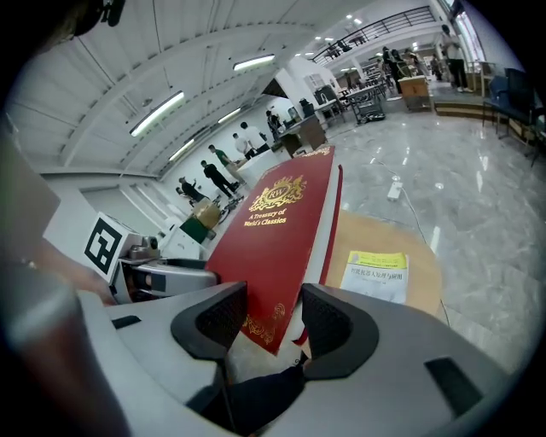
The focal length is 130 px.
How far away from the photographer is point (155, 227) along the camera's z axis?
2423 millimetres

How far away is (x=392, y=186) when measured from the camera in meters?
0.887

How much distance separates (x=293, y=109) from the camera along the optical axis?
460.2cm

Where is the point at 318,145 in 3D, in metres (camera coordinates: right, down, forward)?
(0.801, -1.381, 2.081)

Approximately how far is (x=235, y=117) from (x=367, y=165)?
578.2 centimetres

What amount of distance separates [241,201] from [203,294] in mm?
3180

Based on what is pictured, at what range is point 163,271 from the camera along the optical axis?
116 millimetres

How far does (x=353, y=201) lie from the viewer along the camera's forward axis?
3.629 ft

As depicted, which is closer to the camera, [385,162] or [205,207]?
[385,162]

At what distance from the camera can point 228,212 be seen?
3050 mm

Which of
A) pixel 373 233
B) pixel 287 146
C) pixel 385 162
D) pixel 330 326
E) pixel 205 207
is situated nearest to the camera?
pixel 330 326

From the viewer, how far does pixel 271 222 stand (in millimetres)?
153

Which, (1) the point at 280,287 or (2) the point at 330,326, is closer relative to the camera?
(2) the point at 330,326

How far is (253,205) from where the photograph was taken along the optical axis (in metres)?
0.205

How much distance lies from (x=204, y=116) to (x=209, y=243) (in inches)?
173.78

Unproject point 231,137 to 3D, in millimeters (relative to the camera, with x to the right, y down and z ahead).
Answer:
(-1830, -3575, 4802)

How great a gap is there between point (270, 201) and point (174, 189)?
6048 mm

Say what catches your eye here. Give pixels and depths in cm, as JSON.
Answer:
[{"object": "flat yellow-and-white booklet", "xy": [375, 276], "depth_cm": 29.1}]
